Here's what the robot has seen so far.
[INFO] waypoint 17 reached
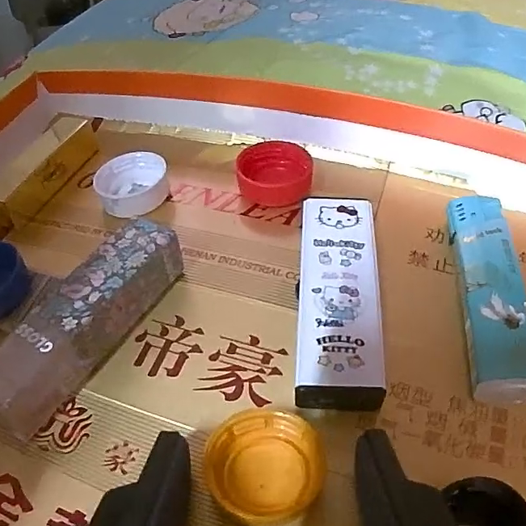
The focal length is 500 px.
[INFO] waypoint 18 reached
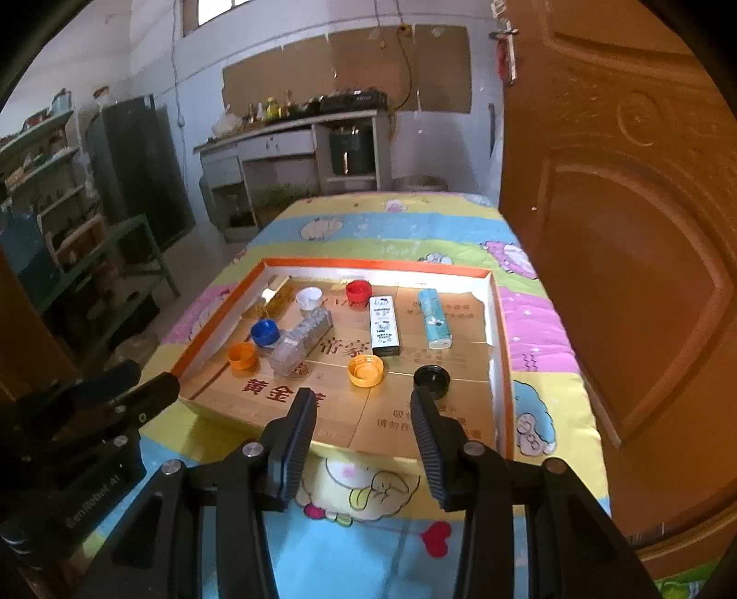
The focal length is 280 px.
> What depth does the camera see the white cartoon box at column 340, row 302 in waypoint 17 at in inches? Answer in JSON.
{"result_in": 5.8}
